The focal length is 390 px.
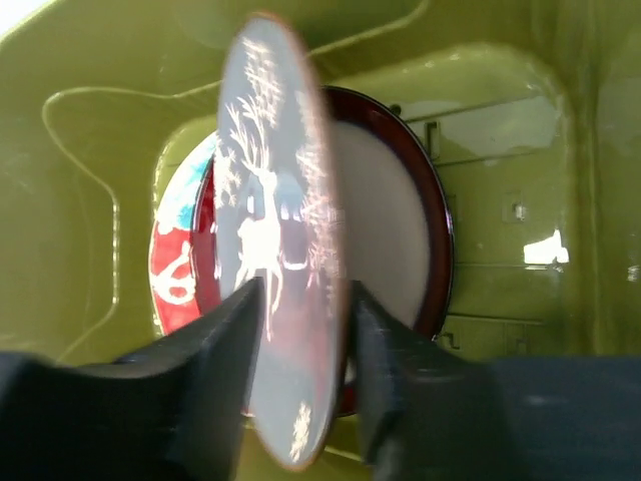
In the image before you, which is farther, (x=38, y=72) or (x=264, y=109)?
(x=38, y=72)

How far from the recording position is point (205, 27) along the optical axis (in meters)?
0.230

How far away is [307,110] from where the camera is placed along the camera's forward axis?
0.403 feet

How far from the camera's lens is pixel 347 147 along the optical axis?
18.7 centimetres

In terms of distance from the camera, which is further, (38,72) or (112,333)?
(112,333)

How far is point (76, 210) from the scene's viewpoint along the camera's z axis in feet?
1.064

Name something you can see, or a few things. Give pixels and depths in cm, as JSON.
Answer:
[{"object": "deer plate", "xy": [278, 210], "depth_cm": 14.6}]

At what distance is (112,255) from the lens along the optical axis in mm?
351

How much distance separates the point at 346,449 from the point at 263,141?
18.7cm

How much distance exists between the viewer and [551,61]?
0.211m

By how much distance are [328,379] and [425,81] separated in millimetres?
214

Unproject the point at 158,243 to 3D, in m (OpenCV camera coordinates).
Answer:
(-0.135, -0.003, 0.325)

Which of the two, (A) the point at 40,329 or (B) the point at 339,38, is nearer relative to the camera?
(B) the point at 339,38

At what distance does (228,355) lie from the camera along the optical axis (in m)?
0.093

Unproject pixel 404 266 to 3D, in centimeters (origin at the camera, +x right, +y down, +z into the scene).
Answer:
(4.0, 0.9, 18.8)

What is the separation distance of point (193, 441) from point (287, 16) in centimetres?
22.1

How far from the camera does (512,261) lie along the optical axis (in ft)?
0.760

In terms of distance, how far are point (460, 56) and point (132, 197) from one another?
297 mm
